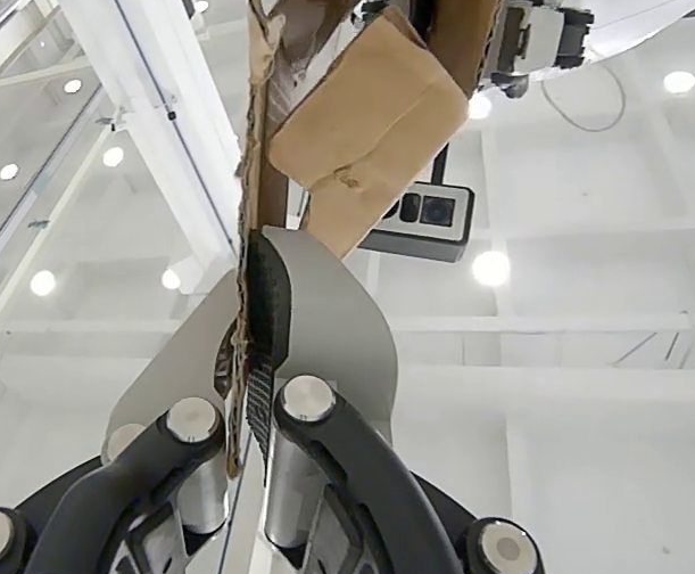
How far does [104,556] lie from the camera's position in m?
0.065

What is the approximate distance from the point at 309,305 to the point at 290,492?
0.033 metres

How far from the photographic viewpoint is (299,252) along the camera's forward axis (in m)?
0.113

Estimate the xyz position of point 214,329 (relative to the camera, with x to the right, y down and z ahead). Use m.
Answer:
(-0.028, 0.009, 0.106)

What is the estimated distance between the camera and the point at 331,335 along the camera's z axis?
0.102m

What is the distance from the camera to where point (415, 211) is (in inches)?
11.66

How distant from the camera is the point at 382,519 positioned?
73 millimetres

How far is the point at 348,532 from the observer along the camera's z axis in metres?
0.078

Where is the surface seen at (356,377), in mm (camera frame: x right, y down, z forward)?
(0, 17, 99)

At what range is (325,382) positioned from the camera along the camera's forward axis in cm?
9.6

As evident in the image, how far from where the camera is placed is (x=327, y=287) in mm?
108

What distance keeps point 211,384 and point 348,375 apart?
0.080ft

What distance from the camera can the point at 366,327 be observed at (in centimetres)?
10.5

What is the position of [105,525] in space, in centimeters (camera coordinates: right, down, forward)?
(-3.2, 3.1, 6.8)
